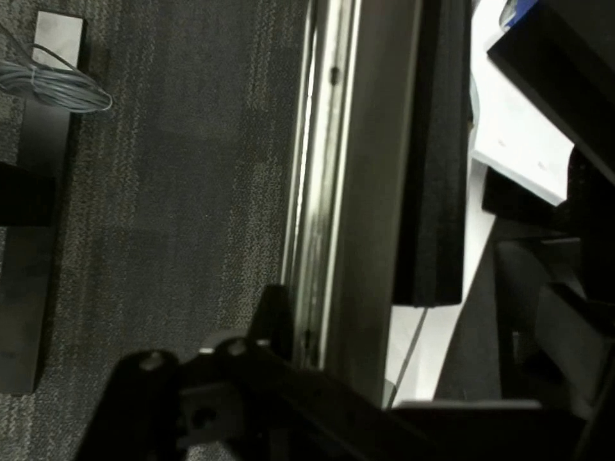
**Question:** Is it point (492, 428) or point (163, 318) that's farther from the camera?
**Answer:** Point (163, 318).

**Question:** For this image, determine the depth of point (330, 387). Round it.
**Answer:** About 4 in from the camera.

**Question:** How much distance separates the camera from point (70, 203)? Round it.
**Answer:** Approximately 32 in.

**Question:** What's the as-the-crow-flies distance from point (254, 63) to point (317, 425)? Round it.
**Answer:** Roughly 34 in.

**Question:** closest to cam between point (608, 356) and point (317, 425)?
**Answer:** I'd say point (317, 425).

